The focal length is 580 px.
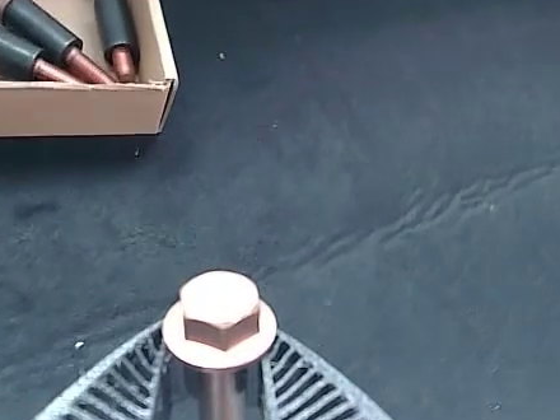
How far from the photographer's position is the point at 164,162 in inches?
11.32

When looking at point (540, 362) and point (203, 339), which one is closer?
point (203, 339)

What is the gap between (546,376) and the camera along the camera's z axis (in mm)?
311

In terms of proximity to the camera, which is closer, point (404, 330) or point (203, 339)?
point (203, 339)

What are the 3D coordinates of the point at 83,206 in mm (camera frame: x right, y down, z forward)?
(-89, -1, 261)

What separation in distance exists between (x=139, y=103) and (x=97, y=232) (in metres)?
0.062

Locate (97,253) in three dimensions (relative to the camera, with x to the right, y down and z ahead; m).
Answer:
(-0.081, 0.019, 0.252)

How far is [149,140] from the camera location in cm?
29.0

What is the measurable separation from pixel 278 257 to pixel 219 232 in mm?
32

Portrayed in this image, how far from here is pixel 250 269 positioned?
0.907ft

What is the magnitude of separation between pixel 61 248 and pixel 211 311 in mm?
162

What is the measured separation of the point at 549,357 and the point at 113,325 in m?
0.234

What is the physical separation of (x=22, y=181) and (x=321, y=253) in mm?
146

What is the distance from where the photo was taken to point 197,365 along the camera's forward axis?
10.7cm

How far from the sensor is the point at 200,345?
0.360ft

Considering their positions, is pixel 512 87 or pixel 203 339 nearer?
pixel 203 339

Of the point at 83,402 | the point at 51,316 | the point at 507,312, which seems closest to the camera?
the point at 83,402

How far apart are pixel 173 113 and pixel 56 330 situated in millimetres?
128

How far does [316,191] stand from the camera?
0.313 metres

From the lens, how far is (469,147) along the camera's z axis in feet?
1.231

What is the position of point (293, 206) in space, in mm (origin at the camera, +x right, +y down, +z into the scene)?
(7, -2, 303)

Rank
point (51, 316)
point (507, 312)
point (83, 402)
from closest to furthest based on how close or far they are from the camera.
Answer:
point (83, 402), point (51, 316), point (507, 312)

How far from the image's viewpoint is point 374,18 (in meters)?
0.405
